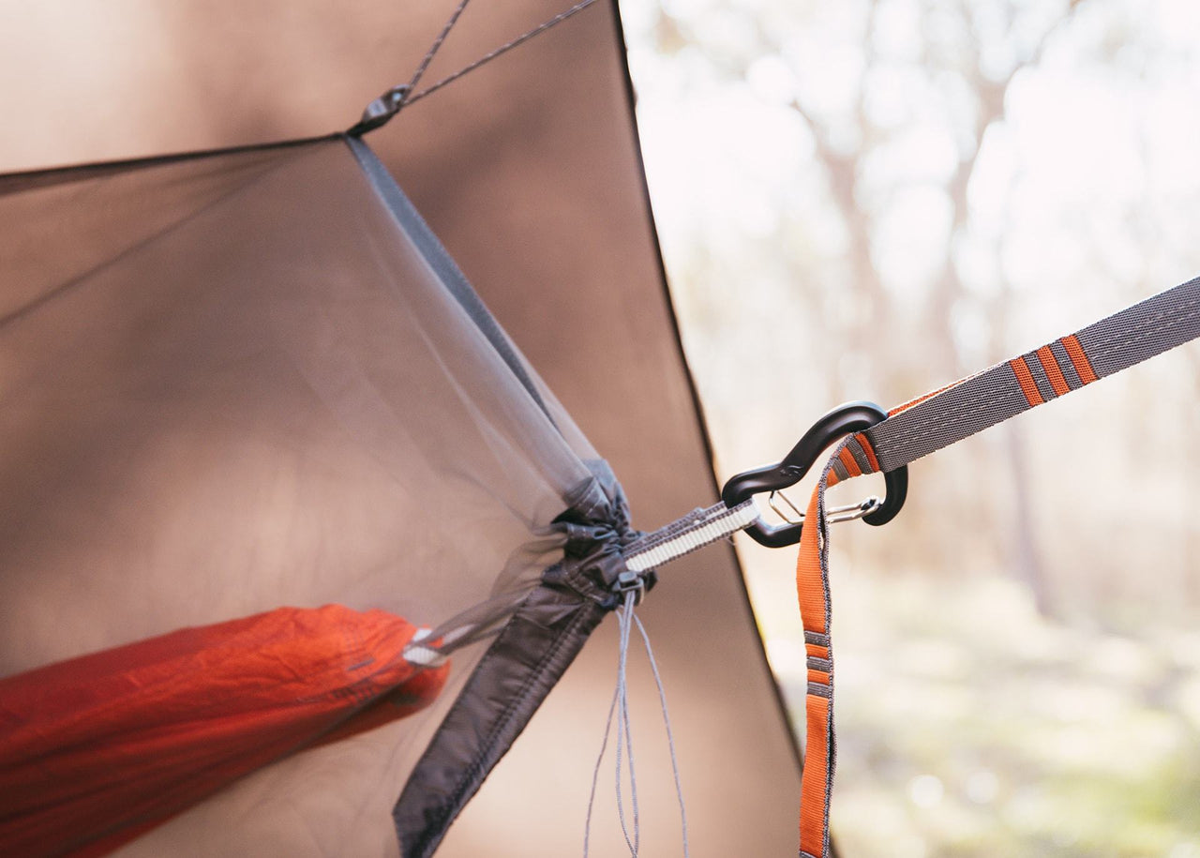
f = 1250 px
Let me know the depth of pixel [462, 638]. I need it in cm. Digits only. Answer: 65.9
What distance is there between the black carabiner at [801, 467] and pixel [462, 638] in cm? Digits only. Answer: 20.1
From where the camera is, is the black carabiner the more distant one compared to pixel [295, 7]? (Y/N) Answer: N
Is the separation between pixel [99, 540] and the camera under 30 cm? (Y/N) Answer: N
